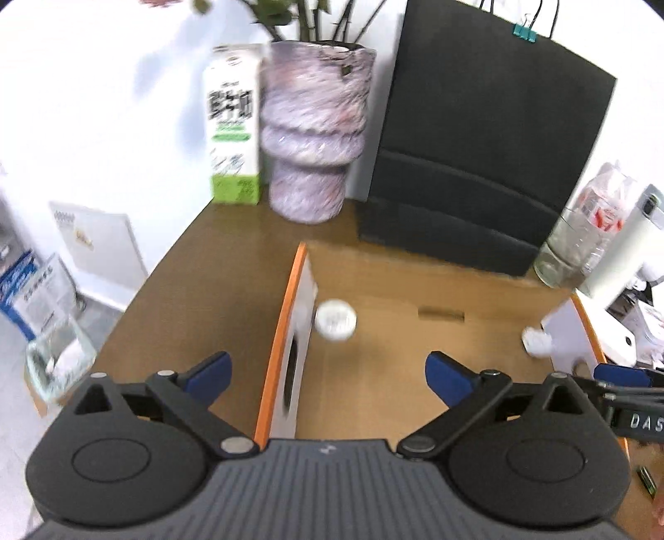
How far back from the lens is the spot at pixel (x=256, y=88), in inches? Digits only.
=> 12.5
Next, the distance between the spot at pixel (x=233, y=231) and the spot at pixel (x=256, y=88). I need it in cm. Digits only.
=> 18.9
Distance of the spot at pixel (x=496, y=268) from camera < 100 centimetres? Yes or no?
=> yes
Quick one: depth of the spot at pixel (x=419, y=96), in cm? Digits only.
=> 27.7
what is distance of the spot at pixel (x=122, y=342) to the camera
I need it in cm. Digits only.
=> 26.1
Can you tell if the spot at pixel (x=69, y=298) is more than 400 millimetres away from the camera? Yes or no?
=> yes
